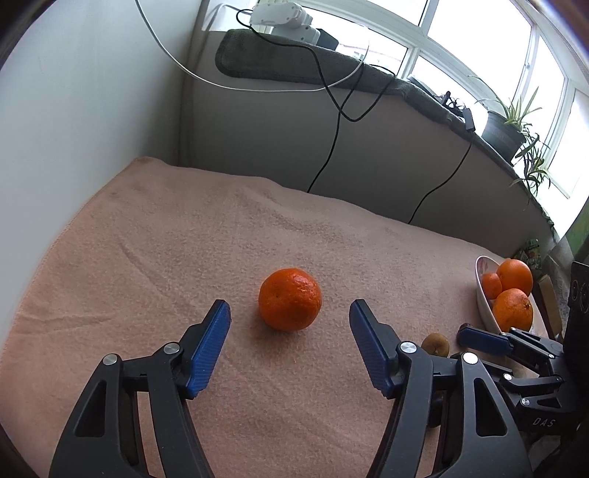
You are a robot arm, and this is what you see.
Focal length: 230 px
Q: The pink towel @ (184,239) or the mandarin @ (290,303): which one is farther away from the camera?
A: the pink towel
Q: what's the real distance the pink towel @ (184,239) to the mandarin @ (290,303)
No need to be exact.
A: about 0.11 m
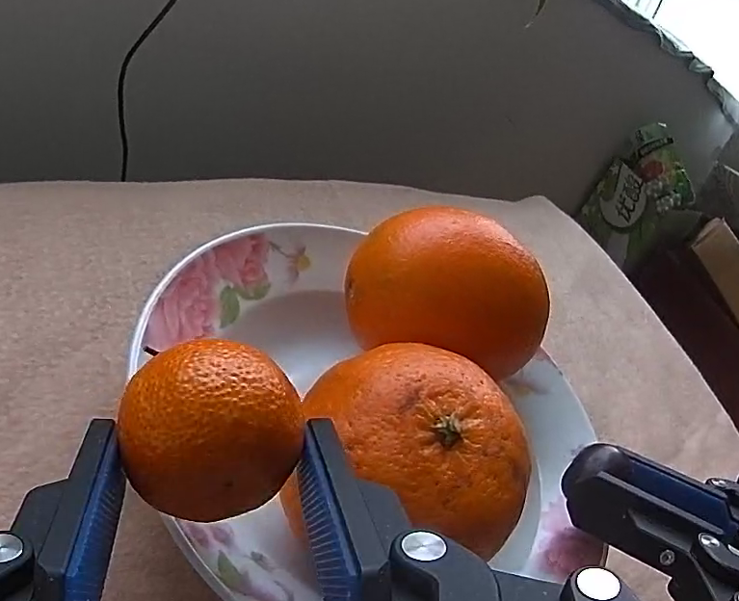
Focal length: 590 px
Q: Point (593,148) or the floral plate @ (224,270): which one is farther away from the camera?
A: point (593,148)
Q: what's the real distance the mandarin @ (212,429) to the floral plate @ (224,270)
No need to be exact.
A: about 0.11 m
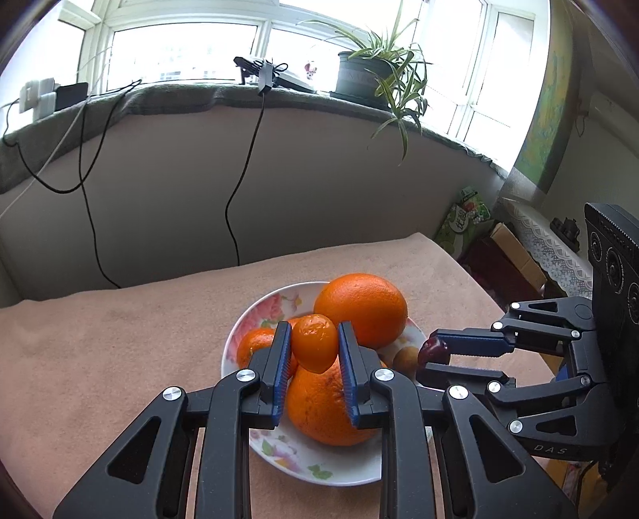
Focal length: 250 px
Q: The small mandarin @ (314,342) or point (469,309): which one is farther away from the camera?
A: point (469,309)
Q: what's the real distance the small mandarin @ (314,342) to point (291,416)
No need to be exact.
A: about 0.07 m
